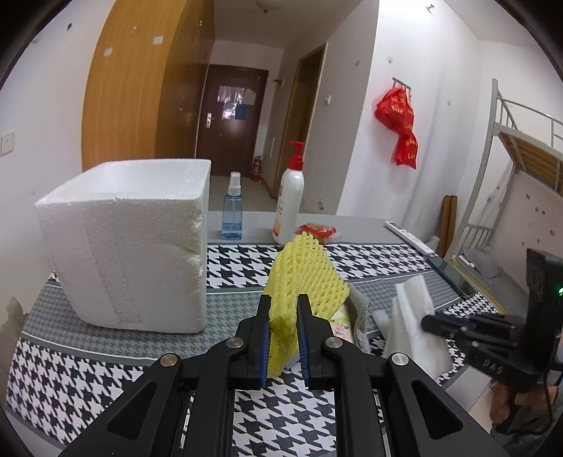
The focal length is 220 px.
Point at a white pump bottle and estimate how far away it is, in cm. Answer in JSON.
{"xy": [290, 200], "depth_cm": 38.3}
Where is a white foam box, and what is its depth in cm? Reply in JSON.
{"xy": [130, 246], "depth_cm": 14.5}
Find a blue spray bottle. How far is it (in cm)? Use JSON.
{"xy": [232, 210], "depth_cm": 39.0}
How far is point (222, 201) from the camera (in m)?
2.619
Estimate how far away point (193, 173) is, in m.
0.204
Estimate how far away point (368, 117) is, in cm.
120.5
